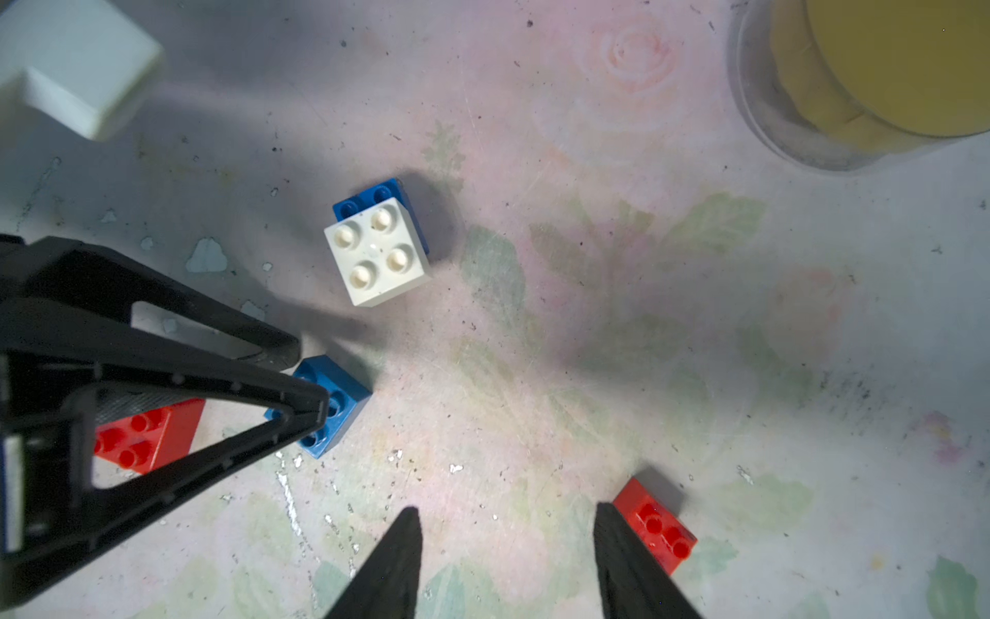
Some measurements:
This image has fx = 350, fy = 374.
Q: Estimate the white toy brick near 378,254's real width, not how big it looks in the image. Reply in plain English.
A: Maybe 35 millimeters.
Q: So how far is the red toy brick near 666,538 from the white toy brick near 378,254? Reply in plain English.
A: 177 millimeters or so.
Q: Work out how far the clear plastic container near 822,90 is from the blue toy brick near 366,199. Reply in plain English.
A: 198 millimeters
